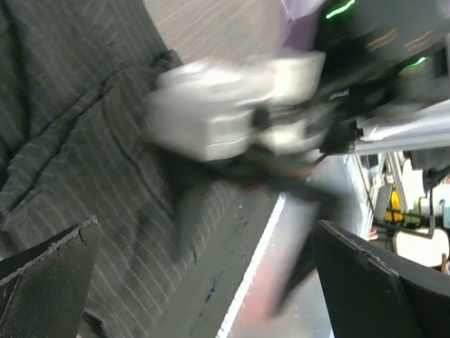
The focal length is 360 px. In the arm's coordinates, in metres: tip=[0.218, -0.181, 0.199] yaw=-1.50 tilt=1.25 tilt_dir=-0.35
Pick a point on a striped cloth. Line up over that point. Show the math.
Striped cloth: pixel (44, 114)
Going straight down, the gripper lands at: (26, 231)
Offset right in the image ~ 0.004 m
Offset up in the image ~ 0.089 m
Image right, in the arm's axes = (cos(yaw), sin(yaw)) = (cos(-1.50), sin(-1.50)) = (0.071, -0.997)
Image up, in the arm's axes = (-sin(yaw), cos(yaw)) = (0.997, 0.071)
Move = offset right * image right + offset up * image up = 0.004 * (0.071, -0.997) + 0.089 * (0.997, 0.071) = (0.089, 0.002) m
New position = tip + move = (0.218, -0.181) + (0.089, 0.002) = (0.307, -0.179) m
Length of the move = sqrt(0.089**2 + 0.002**2) = 0.089 m
Lined up to begin with (within 0.02 m)? 0.089 >= 0.02, so no
